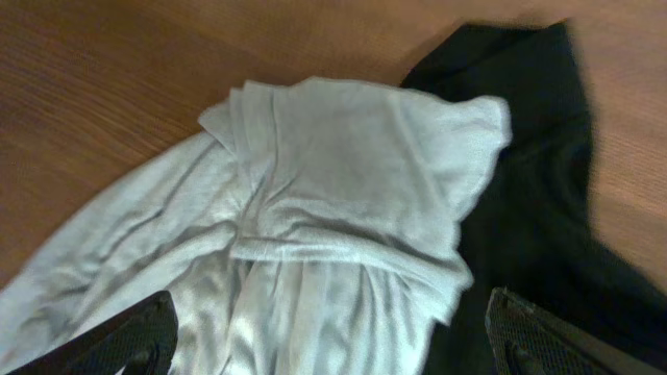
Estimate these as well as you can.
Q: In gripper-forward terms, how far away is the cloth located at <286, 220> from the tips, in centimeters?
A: 8.0 cm from the fingertips.
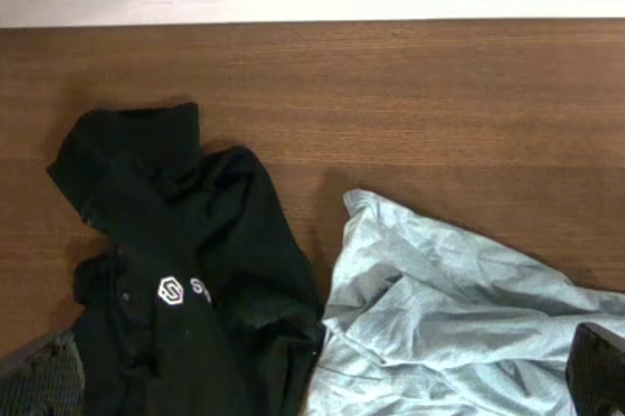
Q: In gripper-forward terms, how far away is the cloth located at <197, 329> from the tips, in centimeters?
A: 21.9 cm from the fingertips.
